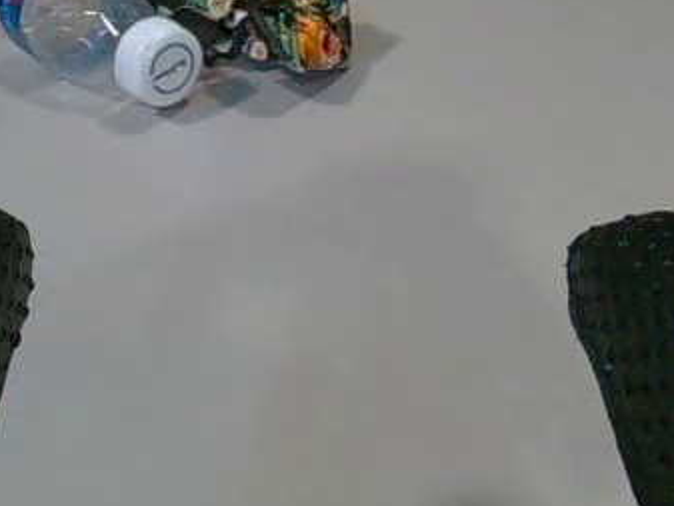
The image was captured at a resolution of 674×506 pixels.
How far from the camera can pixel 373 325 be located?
0.207 meters

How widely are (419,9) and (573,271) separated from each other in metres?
0.250

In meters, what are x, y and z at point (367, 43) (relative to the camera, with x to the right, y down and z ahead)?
(0.011, -0.083, 0.316)

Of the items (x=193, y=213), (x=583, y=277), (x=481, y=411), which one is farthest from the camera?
(x=193, y=213)

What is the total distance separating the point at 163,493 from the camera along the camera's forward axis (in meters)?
0.177

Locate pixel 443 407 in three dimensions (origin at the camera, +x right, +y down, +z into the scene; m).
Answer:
(0.023, 0.034, 0.187)

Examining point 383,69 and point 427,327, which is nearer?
point 427,327

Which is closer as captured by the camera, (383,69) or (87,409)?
(87,409)

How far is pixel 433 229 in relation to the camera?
9.11 inches

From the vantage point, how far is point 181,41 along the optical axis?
27.4 centimetres

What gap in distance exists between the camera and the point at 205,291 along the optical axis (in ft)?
0.729

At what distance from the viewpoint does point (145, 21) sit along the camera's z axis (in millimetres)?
273

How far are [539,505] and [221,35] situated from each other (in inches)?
7.87

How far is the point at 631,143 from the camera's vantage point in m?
0.251

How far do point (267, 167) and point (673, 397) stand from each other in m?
0.190

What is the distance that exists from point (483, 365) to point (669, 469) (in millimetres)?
110

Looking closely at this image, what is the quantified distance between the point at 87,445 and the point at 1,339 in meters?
0.110

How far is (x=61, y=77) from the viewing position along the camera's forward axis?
1.041ft

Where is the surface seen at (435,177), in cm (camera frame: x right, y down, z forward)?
(2.9, -2.3, 24.9)

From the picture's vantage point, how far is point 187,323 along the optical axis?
214mm

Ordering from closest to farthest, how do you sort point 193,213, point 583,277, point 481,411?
point 583,277, point 481,411, point 193,213

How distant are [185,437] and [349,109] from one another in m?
0.137
